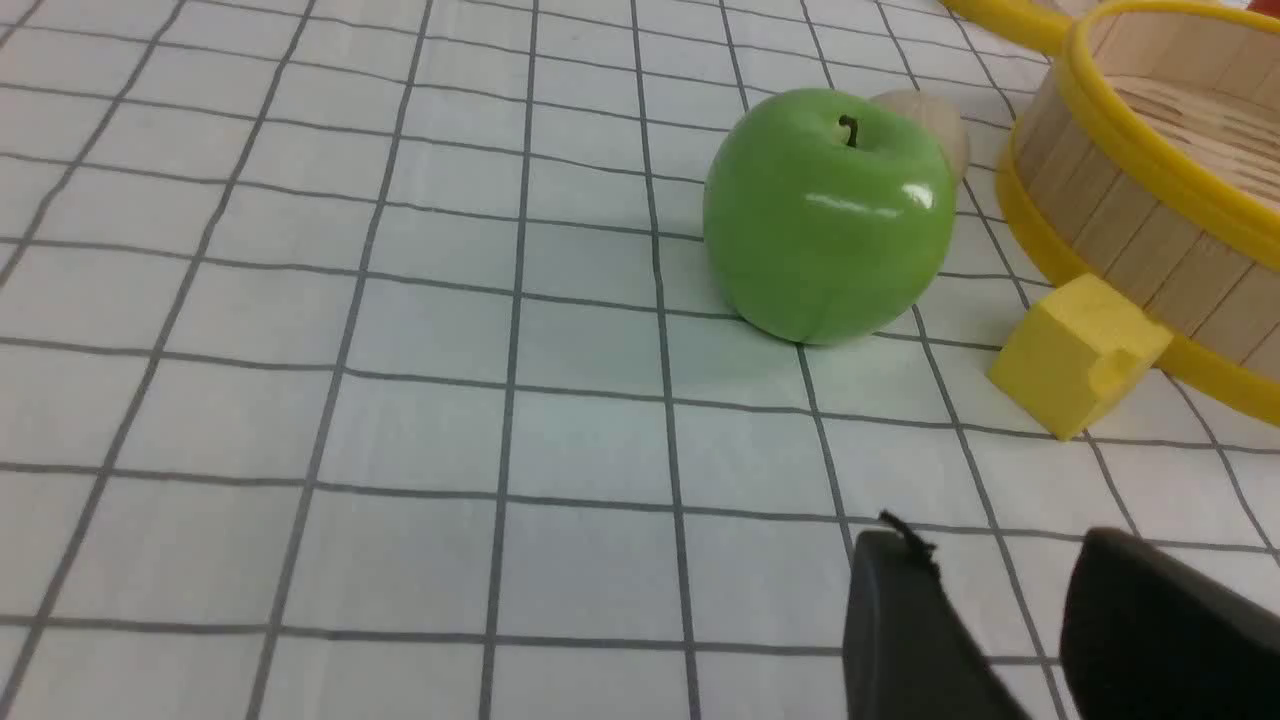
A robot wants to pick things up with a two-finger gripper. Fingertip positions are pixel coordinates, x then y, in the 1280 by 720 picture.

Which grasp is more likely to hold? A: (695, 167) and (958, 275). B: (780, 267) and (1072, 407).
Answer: A

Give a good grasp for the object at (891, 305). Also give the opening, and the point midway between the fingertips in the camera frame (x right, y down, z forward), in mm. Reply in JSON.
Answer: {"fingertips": [[693, 169], [958, 275]], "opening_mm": 90, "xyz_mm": [57, -48, 287]}

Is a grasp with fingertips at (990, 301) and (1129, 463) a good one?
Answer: Yes

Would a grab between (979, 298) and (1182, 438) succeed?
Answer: Yes

